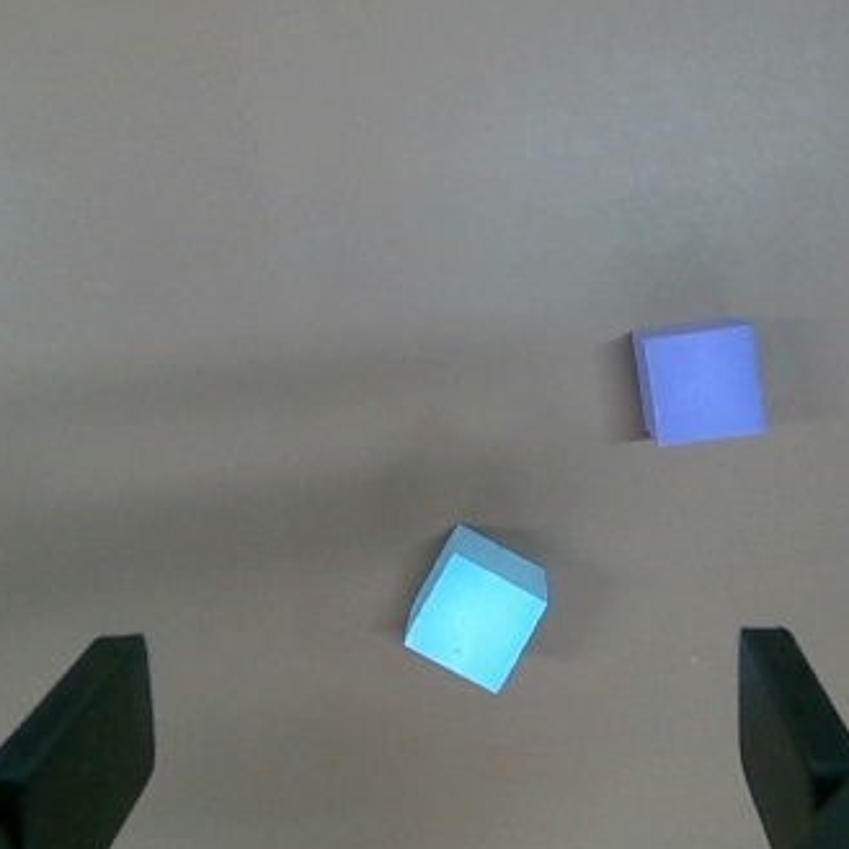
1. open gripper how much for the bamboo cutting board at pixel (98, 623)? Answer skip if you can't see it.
skip
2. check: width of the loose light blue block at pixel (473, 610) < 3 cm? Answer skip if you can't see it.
no
